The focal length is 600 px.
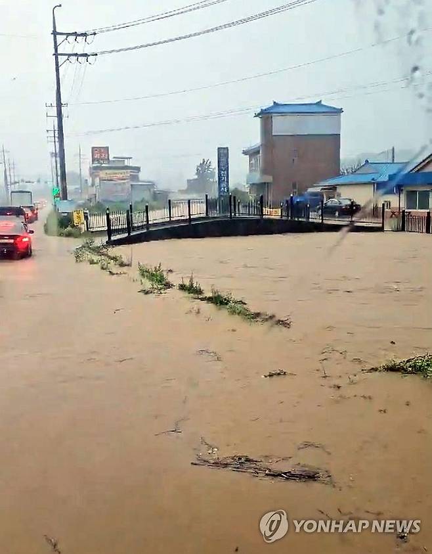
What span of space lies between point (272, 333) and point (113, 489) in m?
5.02

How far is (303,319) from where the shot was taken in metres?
10.1

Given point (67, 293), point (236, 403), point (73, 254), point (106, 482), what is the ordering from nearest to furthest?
point (106, 482) → point (236, 403) → point (67, 293) → point (73, 254)

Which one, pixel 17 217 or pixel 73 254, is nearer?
pixel 73 254

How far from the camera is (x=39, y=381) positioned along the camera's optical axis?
270 inches

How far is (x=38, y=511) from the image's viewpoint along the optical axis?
3986 millimetres

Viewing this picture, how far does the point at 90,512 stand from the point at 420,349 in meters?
5.47

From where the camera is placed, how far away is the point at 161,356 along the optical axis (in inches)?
307

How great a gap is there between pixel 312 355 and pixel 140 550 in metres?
4.51

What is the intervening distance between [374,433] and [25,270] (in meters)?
14.1

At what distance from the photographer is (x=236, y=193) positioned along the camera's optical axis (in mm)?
36625

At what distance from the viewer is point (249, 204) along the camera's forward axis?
106 feet

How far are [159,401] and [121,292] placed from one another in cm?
733

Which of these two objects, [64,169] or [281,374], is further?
[64,169]

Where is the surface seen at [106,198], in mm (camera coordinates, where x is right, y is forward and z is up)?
(-10272, 56094, 7359)

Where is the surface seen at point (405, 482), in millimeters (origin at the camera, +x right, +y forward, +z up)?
(1334, 4230, -1443)

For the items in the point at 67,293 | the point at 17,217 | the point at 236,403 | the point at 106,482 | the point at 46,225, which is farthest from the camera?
the point at 46,225

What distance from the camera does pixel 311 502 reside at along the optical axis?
3.99 meters

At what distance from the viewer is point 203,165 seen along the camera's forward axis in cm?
5603

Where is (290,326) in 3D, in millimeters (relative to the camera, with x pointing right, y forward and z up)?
(1180, 9508, -780)

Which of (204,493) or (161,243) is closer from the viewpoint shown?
(204,493)

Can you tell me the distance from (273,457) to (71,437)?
176 centimetres

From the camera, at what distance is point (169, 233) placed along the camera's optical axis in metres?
29.9
